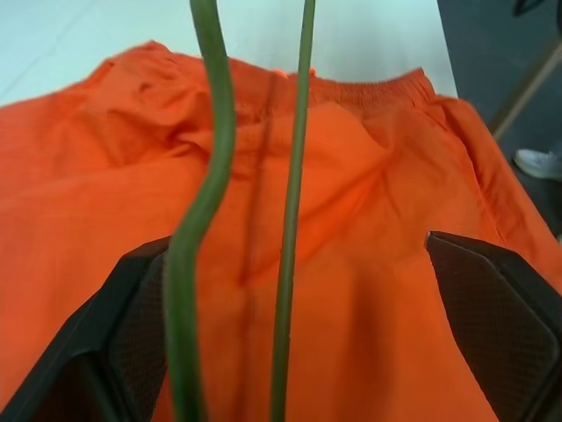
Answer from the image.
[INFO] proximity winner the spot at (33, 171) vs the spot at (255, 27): The spot at (33, 171).
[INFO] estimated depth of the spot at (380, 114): 22.9 cm.
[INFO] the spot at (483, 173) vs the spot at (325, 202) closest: The spot at (325, 202).
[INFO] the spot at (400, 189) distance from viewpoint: 19.4 cm.
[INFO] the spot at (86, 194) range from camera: 18.5 cm.
